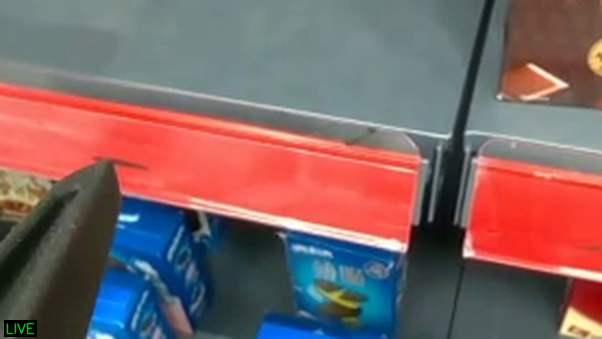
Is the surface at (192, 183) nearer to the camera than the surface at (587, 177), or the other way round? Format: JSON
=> {"value": "surface at (587, 177)"}
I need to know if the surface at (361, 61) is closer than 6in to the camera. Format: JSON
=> {"value": false}
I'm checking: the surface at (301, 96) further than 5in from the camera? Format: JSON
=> {"value": true}
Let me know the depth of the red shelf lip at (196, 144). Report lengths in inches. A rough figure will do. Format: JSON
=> {"value_in": 12}
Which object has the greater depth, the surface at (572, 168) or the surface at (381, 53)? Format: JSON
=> {"value": "surface at (381, 53)"}
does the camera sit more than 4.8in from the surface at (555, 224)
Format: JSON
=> {"value": true}
